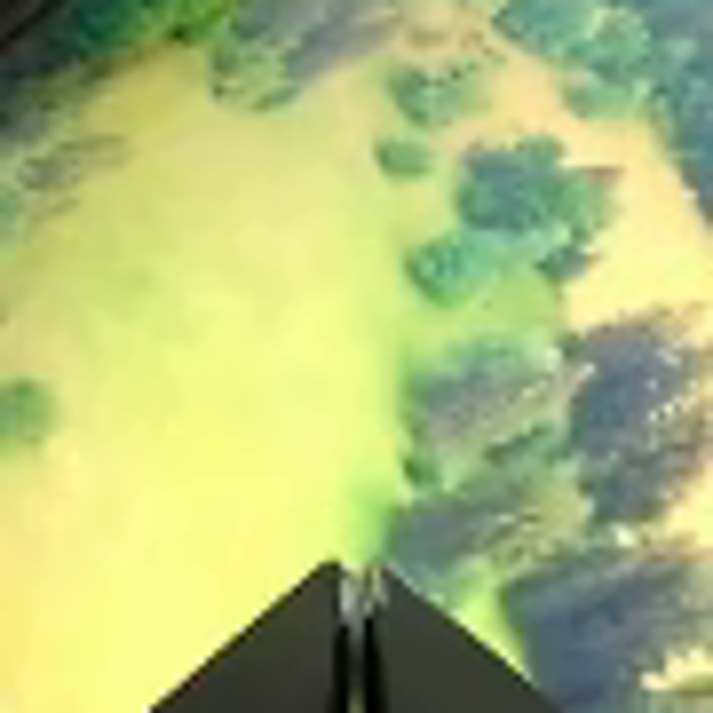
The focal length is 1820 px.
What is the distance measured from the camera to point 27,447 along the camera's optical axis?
55.2 cm

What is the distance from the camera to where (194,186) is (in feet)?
1.960

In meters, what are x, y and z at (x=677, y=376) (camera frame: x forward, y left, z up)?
(0.529, -0.093, -0.006)

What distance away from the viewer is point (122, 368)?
1.842 feet

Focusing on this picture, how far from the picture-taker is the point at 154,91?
0.624 meters

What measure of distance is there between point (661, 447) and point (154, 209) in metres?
0.187

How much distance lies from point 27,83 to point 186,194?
0.083m

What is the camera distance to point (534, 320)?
548 millimetres

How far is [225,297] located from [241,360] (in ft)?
0.083

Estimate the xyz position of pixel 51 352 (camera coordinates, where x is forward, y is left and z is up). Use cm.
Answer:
(57.3, 9.6, 0.1)

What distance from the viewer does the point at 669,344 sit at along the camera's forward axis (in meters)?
0.535

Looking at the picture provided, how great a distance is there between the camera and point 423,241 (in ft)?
1.867

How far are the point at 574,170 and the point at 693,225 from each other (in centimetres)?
4.4

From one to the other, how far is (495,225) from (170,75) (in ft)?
0.441

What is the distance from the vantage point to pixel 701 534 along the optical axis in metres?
0.497

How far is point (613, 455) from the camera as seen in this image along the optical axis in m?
0.519

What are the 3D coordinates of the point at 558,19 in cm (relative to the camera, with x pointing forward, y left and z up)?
(61.2, -6.8, 11.3)

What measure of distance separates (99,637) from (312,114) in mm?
195
